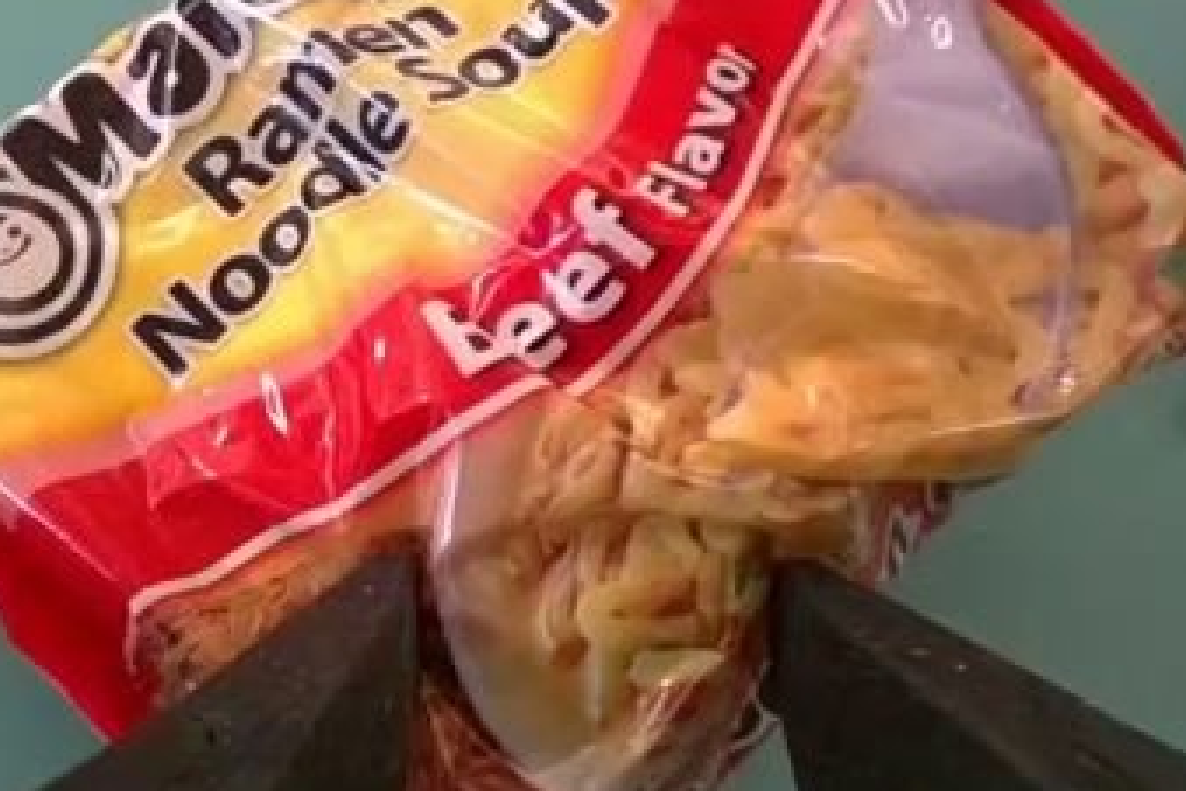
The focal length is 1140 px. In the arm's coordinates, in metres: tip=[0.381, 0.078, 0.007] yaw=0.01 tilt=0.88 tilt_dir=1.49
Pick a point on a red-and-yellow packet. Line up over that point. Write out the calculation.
Red-and-yellow packet: pixel (596, 229)
Where the gripper would land: (596, 609)
Gap right in the image ≈ -0.004 m
Gap up in the image ≈ 0.027 m
Image right, in the arm's axes = (cos(yaw), sin(yaw)) = (cos(0.01), sin(0.01)) = (1.000, 0.010)
Image up, in the arm's axes = (-sin(yaw), cos(yaw)) = (-0.010, 1.000)
Move = gap right × image right + gap up × image up = -0.004 × (1.000, 0.010) + 0.027 × (-0.010, 1.000) = (-0.004, 0.027) m
New position = tip + move = (0.381, 0.078) + (-0.004, 0.027) = (0.377, 0.105) m
Length of the move = √((-0.004)² + 0.027²) = 0.027 m
Lined up before the move (within 0.02 m)? 0.027 ≥ 0.02, so no
